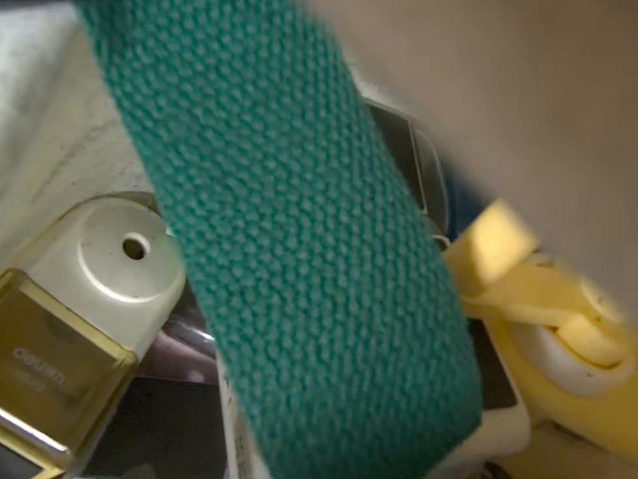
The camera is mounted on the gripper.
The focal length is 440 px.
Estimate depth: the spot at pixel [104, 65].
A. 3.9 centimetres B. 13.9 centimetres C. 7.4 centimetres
C.
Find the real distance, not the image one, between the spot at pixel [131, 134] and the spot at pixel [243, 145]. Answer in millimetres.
19 millimetres
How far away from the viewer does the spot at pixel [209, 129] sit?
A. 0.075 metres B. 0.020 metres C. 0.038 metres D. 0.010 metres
A.
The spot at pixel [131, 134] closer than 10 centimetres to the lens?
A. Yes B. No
A.
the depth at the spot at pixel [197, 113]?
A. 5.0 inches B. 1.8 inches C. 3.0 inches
C.
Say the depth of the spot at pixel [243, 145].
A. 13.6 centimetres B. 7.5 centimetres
B.
